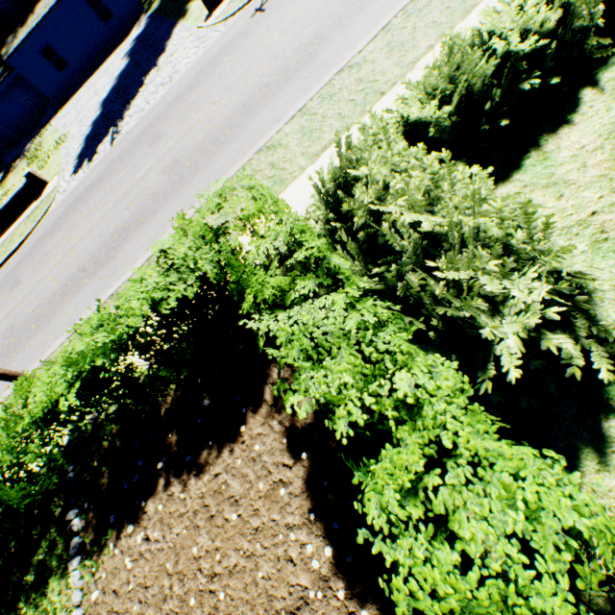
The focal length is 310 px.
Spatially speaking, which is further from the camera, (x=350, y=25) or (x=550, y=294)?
(x=350, y=25)

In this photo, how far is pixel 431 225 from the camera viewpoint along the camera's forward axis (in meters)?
3.36

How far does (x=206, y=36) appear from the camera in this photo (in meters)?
13.6

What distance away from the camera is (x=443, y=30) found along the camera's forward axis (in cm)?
623

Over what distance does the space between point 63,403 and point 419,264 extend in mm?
5126

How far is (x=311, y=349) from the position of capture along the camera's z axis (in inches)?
109

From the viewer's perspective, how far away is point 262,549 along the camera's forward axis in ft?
12.9

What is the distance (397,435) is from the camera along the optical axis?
7.09 ft

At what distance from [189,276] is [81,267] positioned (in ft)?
27.1

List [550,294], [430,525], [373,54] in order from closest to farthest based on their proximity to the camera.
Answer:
1. [430,525]
2. [550,294]
3. [373,54]

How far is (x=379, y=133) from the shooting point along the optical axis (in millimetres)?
4645

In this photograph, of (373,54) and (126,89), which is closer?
(373,54)

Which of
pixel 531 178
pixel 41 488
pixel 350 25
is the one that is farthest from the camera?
pixel 350 25

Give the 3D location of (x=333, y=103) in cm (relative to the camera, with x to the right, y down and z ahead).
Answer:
(60, -463, 698)

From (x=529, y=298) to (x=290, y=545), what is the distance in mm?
3849

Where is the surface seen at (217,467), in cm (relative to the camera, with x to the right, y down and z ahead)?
(-138, 245, 471)

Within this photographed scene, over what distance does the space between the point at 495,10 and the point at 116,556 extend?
10087 mm

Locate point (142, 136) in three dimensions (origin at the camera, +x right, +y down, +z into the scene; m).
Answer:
(-6.59, -6.82, 12.30)

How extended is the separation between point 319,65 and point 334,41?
873 millimetres

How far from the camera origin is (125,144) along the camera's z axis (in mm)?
12891

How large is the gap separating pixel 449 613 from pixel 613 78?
6.54 metres

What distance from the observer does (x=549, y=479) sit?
5.84 feet

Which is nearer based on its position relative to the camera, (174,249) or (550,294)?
(550,294)
